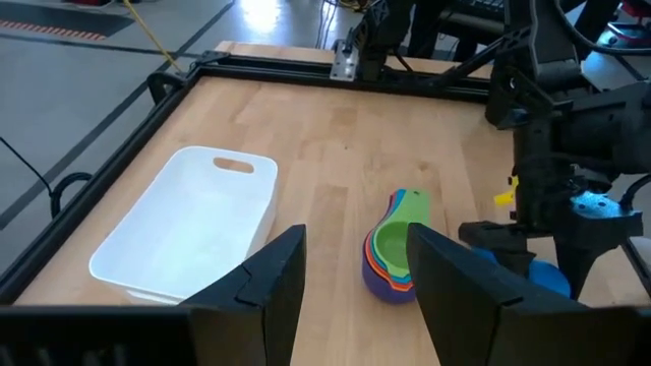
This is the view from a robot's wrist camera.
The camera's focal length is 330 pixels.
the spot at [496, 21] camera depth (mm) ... 787
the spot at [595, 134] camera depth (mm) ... 275
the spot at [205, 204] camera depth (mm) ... 461
